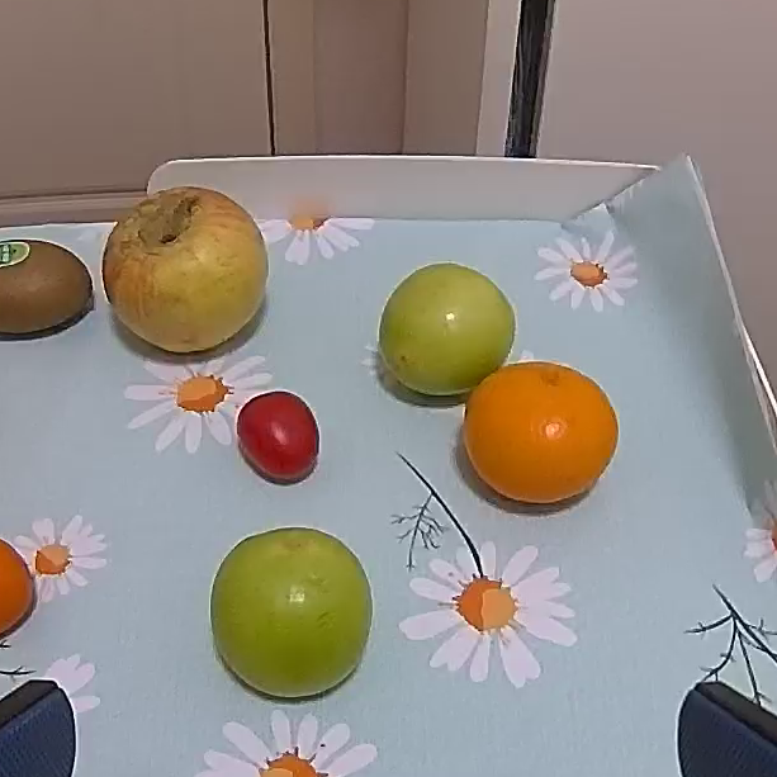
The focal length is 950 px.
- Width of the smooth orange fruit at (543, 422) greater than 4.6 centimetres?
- Yes.
